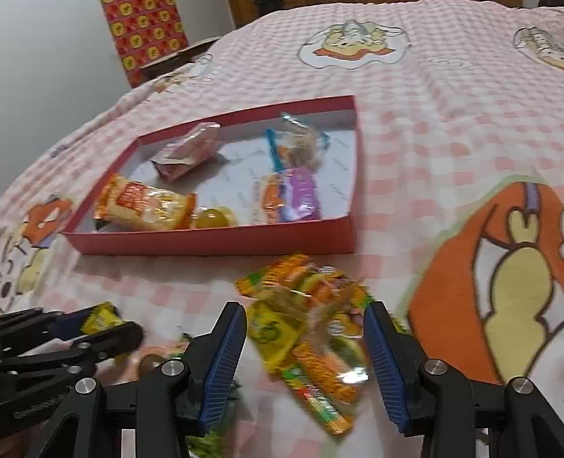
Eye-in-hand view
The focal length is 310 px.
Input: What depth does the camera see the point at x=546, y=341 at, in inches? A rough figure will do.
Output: 4
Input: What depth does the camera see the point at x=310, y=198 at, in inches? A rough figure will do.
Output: 8
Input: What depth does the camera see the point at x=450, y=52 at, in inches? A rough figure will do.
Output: 20
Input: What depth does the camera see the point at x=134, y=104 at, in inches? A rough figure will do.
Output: 28
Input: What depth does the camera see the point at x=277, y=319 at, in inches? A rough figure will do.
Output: 6
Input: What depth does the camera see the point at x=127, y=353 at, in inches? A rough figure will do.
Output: 7
